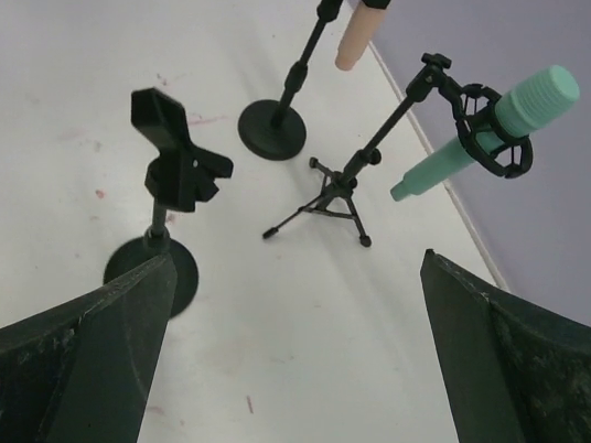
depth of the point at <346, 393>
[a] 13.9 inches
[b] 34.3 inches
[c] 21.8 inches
[c]
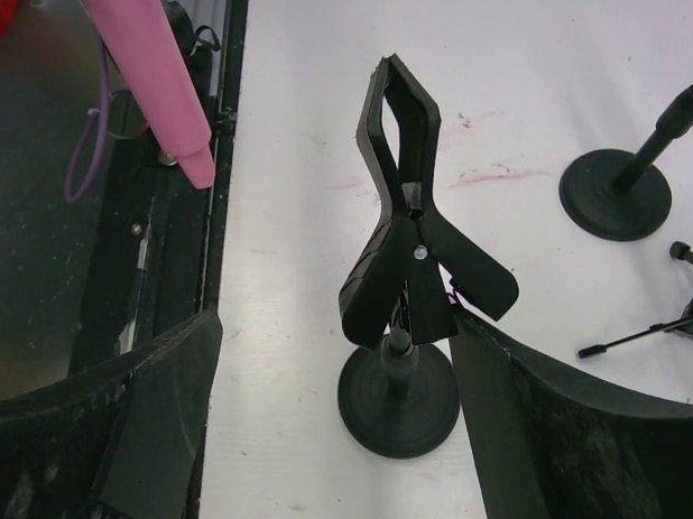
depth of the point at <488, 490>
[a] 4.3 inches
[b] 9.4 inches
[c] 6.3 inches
[a]
